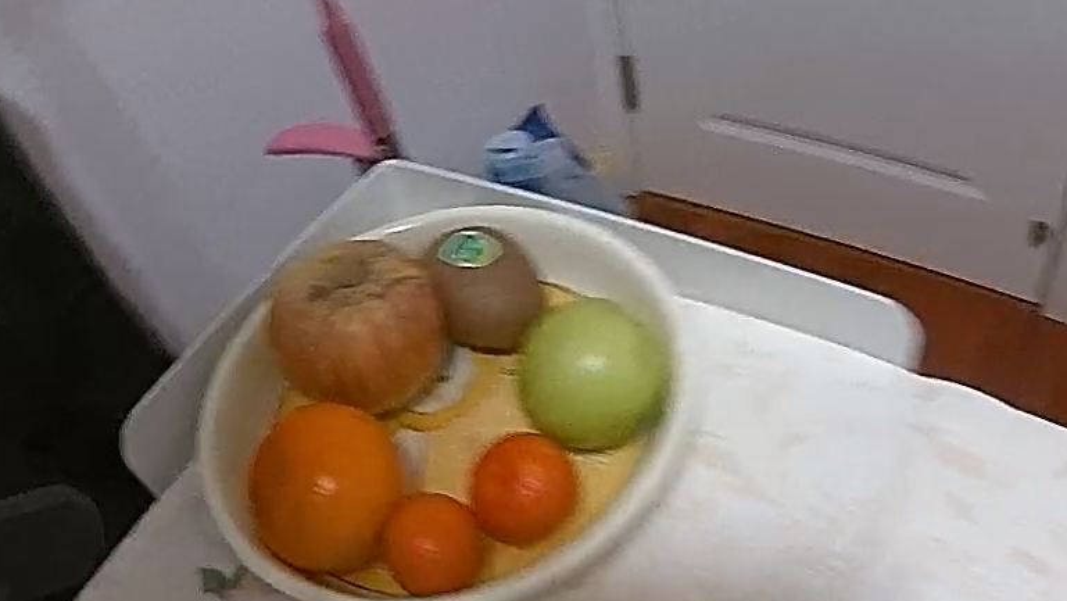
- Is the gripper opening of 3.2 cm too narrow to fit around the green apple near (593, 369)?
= Yes.
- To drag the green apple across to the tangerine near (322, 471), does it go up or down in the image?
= down
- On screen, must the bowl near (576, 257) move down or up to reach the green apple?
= down
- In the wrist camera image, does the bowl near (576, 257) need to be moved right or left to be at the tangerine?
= left
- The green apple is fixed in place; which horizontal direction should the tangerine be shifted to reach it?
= right
